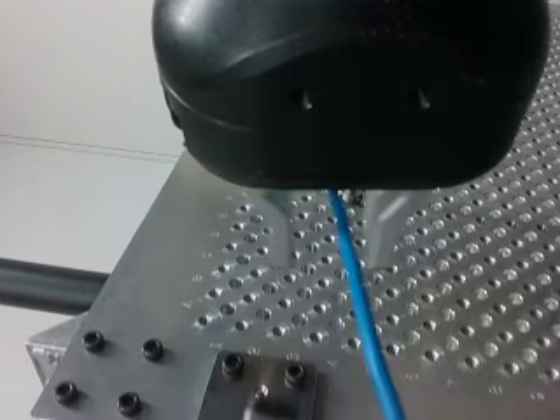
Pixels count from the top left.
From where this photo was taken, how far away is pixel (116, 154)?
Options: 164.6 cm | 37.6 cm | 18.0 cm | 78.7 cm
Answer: 164.6 cm
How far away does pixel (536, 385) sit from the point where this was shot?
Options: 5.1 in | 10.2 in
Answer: 10.2 in
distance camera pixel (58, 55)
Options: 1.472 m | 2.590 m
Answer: 1.472 m
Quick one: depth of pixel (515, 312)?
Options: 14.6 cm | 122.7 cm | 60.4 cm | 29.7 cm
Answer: 29.7 cm
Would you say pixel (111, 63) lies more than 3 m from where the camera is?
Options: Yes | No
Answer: No
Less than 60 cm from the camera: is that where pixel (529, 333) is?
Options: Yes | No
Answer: Yes
